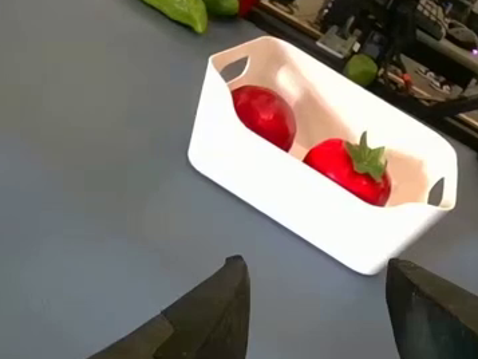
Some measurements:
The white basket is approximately 7.0 inches in width.
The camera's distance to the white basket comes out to 11.5 inches.
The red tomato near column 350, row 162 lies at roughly 12.9 inches from the camera.
